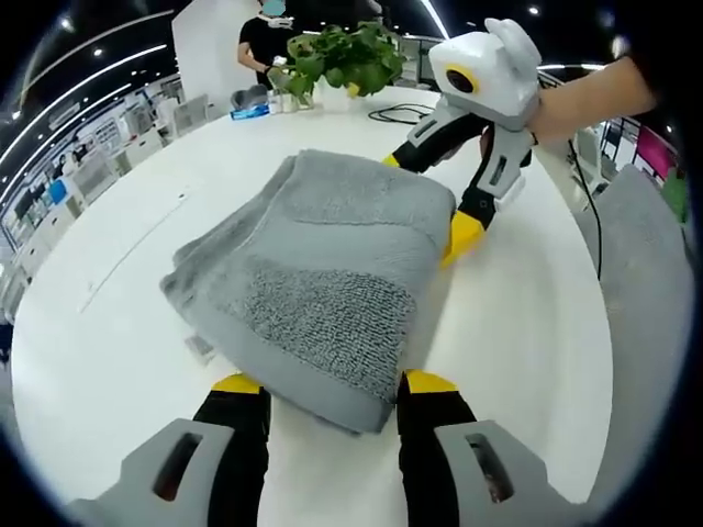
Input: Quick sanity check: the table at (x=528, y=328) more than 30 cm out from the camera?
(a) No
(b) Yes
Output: (a) No
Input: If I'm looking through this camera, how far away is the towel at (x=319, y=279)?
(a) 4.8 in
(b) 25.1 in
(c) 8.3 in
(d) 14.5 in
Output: (a) 4.8 in
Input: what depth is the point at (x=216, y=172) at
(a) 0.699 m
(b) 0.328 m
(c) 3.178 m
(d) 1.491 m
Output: (b) 0.328 m
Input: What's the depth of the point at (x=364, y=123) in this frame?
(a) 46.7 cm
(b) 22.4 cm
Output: (a) 46.7 cm
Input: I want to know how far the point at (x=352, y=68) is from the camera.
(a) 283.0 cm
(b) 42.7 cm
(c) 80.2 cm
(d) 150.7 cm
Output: (b) 42.7 cm
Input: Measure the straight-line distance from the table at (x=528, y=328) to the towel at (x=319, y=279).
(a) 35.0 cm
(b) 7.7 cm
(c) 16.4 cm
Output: (c) 16.4 cm
